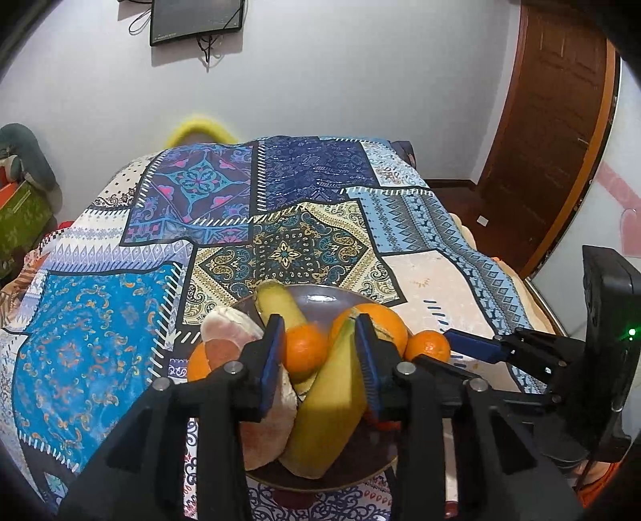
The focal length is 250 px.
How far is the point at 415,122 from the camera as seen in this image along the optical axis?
4.270 ft

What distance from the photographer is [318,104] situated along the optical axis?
1.065 metres

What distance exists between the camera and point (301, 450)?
11.0 centimetres

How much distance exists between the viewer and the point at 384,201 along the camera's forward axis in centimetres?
38.5

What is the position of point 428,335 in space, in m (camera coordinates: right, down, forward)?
(0.083, 0.060, 0.172)

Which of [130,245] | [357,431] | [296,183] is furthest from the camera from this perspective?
[296,183]

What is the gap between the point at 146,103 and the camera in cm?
73.6

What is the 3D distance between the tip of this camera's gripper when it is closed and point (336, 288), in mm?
121

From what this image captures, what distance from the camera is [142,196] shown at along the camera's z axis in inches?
11.91

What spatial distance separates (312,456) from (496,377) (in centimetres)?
20.5

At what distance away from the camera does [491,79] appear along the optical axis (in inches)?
45.19

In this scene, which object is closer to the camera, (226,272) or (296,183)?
(226,272)

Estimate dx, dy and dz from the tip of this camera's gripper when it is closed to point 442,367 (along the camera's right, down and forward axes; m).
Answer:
(0.078, 0.036, 0.004)

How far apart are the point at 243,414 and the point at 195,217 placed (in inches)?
12.66

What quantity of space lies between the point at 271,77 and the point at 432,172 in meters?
1.322

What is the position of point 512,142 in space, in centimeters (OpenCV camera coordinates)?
(147.2, -89.6, 131.3)

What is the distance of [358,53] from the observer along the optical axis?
0.904m

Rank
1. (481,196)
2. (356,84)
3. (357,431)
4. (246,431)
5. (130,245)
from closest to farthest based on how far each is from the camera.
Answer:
(246,431) → (357,431) → (130,245) → (356,84) → (481,196)

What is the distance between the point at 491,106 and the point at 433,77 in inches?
28.69

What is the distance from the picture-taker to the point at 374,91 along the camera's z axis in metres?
1.088

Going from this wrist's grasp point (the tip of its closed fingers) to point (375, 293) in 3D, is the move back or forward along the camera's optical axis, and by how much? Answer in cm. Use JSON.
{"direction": "forward", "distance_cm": 13.1}

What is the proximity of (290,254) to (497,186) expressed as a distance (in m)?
2.038

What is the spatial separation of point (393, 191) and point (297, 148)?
0.203 meters

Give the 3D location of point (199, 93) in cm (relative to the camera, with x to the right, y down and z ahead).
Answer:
(-54.6, -74.1, 82.3)

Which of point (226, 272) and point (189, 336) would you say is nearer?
point (189, 336)

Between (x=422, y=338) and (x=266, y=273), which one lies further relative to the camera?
(x=266, y=273)

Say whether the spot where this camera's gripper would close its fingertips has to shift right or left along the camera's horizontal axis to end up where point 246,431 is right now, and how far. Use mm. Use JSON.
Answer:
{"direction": "left", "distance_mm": 42}
